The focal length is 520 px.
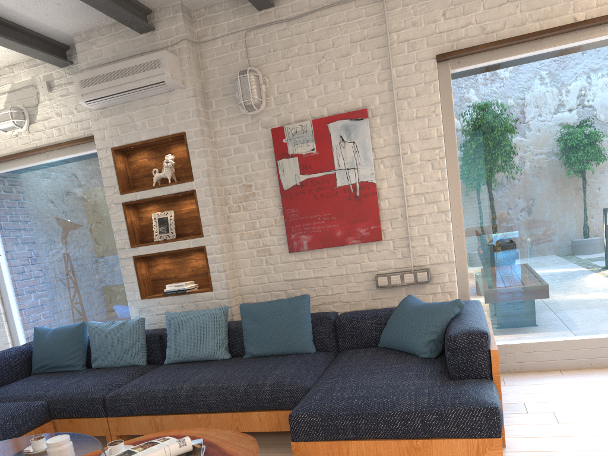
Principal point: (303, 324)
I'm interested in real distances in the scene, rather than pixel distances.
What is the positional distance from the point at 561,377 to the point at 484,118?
1.91 m

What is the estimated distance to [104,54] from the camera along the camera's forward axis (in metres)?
4.05

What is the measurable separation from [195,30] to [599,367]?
12.9 feet

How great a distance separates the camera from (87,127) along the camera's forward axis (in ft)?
14.5

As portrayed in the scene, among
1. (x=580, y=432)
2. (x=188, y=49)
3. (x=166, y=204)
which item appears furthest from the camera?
(x=166, y=204)

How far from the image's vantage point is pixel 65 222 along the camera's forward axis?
4.78 meters

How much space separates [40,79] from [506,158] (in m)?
3.89

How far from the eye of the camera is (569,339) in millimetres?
3756

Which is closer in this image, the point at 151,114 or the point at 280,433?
the point at 280,433

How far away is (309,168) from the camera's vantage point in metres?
3.93

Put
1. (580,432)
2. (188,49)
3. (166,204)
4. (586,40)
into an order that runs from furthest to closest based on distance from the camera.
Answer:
(166,204) > (188,49) > (586,40) > (580,432)

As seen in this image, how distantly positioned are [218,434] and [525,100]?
10.0ft

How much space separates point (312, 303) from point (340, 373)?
125 centimetres

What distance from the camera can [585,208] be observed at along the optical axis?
3.59 meters

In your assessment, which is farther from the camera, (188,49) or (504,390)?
(188,49)

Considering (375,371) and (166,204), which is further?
(166,204)

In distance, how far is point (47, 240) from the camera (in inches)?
192

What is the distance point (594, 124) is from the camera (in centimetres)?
348

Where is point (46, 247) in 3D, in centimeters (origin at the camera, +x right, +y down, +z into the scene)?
(-244, -73, 490)

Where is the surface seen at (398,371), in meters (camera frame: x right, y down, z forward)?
(0.53, 0.26, 2.89)

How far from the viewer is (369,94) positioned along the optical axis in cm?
373

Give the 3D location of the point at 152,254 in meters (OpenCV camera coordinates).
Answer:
(-1.25, -0.58, 4.30)

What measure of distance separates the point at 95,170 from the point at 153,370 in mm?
2017
